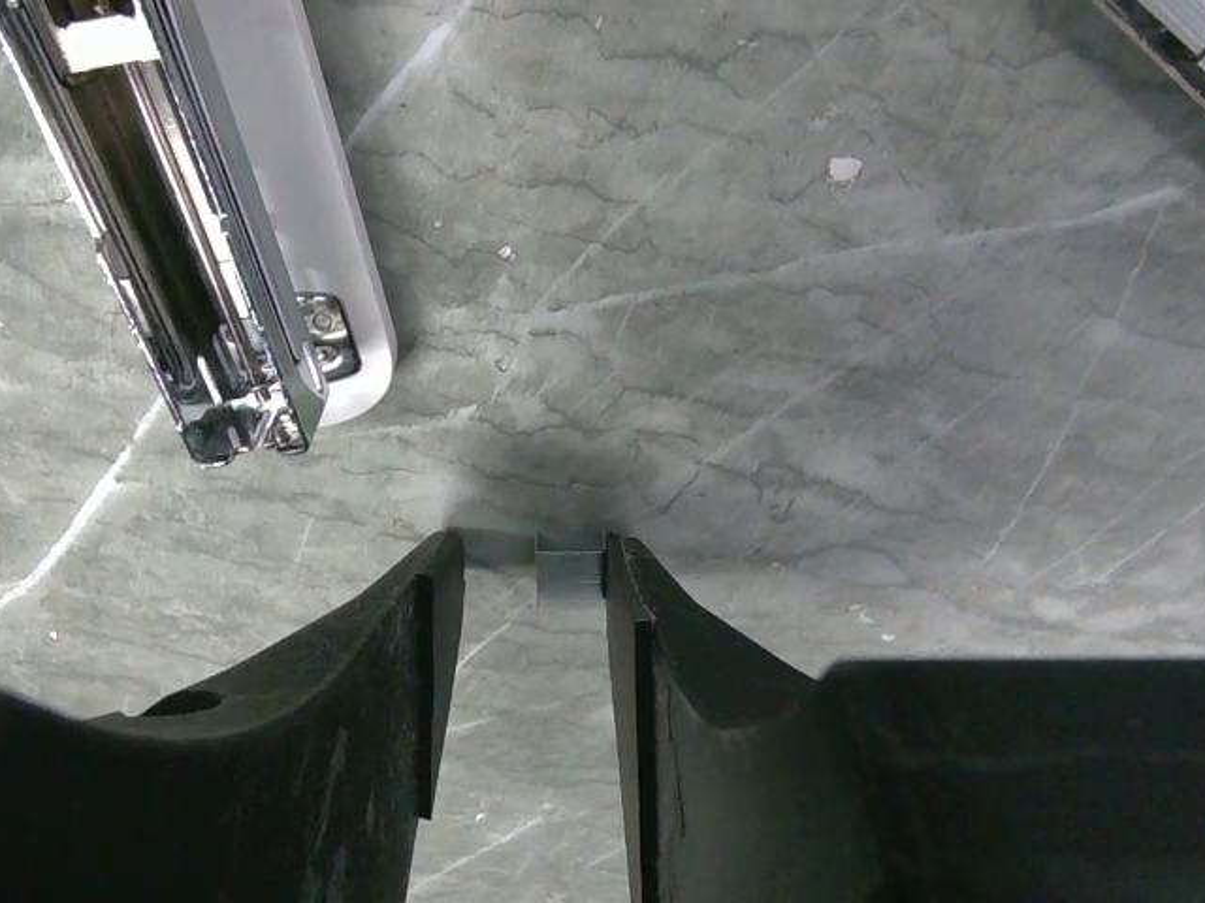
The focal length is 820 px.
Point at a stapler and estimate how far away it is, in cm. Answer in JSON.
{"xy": [176, 93], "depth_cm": 8.1}
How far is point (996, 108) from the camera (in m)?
0.106
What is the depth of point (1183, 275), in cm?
11.8
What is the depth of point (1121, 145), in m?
0.108
